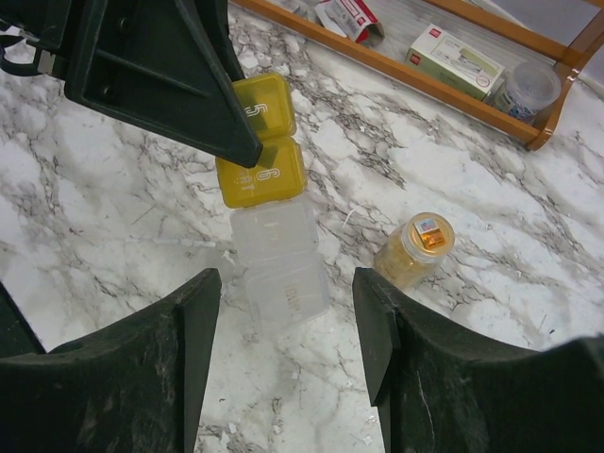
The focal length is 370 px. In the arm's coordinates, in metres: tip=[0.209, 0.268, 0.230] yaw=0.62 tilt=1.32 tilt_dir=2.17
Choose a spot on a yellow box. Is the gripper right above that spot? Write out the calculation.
Yellow box: at (277, 178)
Going straight down, the gripper lands at: (283, 294)
Offset right in the picture ≈ -0.005 m
Offset up in the picture ≈ 0.049 m
Picture right, in the arm's axes = (cos(yaw), sin(yaw)) = (cos(0.62), sin(0.62)) = (0.814, 0.581)
Picture up, in the arm's axes = (-sin(yaw), cos(yaw)) = (-0.581, 0.814)
Move = offset right × picture right + offset up × picture up = -0.005 × (0.814, 0.581) + 0.049 × (-0.581, 0.814) = (-0.033, 0.037) m
Target = tip + move = (0.209, 0.268) + (-0.033, 0.037) = (0.176, 0.305) m
Distance to move = √((-0.033)² + 0.037²) = 0.050 m
Lined up (within 0.02 m)? 0.050 ≥ 0.02, so no
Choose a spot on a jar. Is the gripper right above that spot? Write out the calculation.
Jar: at (418, 245)
Going straight down, the gripper lands at: (283, 294)
Offset right in the picture ≈ 0.109 m
Offset up in the picture ≈ 0.063 m
Picture right, in the arm's axes = (cos(yaw), sin(yaw)) = (cos(0.62), sin(0.62)) = (0.814, 0.581)
Picture up, in the arm's axes = (-sin(yaw), cos(yaw)) = (-0.581, 0.814)
Move = offset right × picture right + offset up × picture up = 0.109 × (0.814, 0.581) + 0.063 × (-0.581, 0.814) = (0.052, 0.115) m
Target = tip + move = (0.209, 0.268) + (0.052, 0.115) = (0.261, 0.383) m
Distance to move = √(0.052² + 0.115²) = 0.126 m
Lined up (within 0.02 m)? 0.126 ≥ 0.02, so no
